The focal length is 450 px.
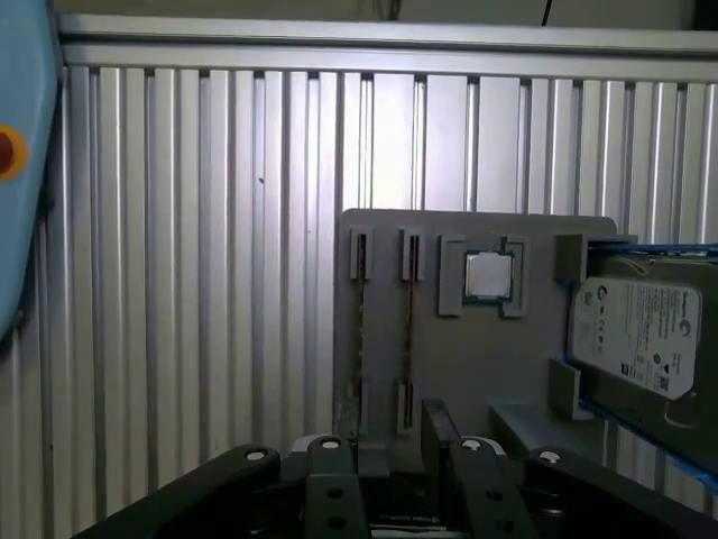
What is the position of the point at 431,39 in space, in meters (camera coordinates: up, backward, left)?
(0.169, -0.317, -0.051)

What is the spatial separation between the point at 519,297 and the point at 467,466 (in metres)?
0.236

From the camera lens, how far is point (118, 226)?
324 mm

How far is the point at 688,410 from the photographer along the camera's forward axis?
21.3cm

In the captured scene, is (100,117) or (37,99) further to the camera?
(100,117)

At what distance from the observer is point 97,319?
0.330m

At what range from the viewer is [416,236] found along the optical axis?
0.989ft

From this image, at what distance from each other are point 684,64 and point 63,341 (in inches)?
19.97

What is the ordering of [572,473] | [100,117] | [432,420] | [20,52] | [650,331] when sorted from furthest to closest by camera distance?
[100,117], [20,52], [650,331], [432,420], [572,473]

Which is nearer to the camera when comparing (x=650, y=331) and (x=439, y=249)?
(x=650, y=331)

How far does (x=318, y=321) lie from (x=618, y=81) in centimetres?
28.7

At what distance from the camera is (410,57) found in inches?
12.62

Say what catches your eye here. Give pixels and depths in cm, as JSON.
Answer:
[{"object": "grey holder", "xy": [448, 371], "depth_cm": 32.8}, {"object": "ram", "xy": [362, 336], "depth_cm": 32.5}, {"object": "square silver processor chip", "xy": [489, 273], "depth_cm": 31.3}, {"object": "ribbed metal table", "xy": [202, 281], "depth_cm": 32.9}]

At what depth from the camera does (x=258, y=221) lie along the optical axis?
327mm

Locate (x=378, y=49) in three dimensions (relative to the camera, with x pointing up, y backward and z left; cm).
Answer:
(16.4, -32.2, -1.4)

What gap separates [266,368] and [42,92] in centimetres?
24.0

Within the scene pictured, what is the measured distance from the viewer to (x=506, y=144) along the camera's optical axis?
0.328 m

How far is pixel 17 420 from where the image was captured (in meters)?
0.331
